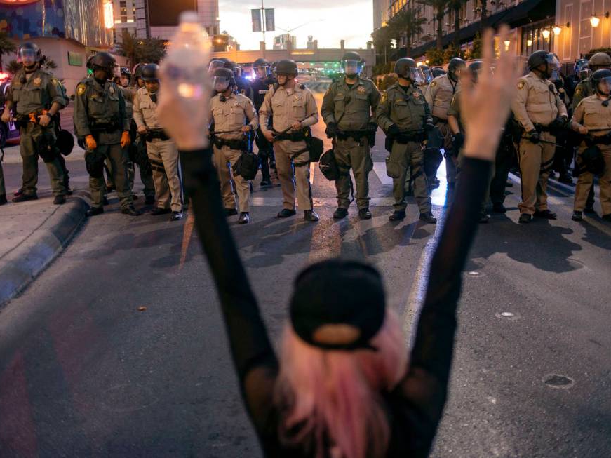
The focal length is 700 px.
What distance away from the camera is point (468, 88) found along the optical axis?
5.41 feet

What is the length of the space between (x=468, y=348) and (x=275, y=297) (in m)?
1.91

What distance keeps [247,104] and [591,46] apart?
29.4m

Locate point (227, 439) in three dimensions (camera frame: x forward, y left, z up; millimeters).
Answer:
(3704, 412, -1114)

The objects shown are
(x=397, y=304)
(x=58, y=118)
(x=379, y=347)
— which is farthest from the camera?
(x=58, y=118)

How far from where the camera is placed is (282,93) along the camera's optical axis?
940 centimetres

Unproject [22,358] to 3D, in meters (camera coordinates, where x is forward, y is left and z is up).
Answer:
(4.92, 1.98, -0.91)

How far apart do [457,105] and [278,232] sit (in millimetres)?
3013

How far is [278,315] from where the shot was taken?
565 centimetres

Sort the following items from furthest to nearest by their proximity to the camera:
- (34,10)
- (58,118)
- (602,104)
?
1. (34,10)
2. (58,118)
3. (602,104)

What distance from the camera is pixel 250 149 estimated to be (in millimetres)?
9802

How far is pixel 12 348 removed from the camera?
512 centimetres

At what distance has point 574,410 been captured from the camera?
390 centimetres

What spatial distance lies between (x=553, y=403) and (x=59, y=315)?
392 cm

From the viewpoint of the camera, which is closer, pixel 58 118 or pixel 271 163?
pixel 58 118

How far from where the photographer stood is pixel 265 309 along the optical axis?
5799mm

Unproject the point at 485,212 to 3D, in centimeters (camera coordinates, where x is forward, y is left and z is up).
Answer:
(906, -235, 22)

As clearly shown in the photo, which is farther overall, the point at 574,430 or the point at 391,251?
the point at 391,251

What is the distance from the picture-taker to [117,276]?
270 inches

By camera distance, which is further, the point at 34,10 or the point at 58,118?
the point at 34,10

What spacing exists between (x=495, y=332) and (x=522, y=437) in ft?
5.09

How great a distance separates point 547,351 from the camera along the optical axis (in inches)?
187

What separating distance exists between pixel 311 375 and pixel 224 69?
8.18 metres
